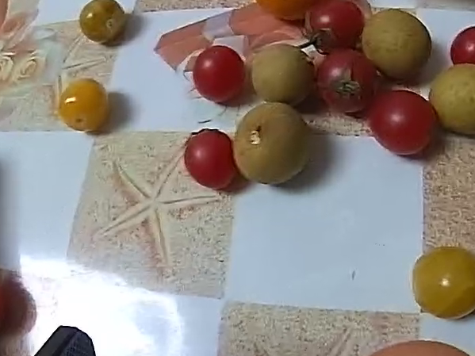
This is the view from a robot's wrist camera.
(1) If this image were mirrored top-to-bottom, would the larger tan fruit @ <271, 139> then be to the left or right of the red tomato @ <403, 118>?
(A) right
(B) left
Solution: (B)
(2) If you edit the photo so the larger tan fruit @ <271, 139> and the red tomato @ <403, 118> trade places, would the red tomato @ <403, 118> then be on the right or left of the larger tan fruit @ <271, 139>?
(A) left
(B) right
Solution: (A)
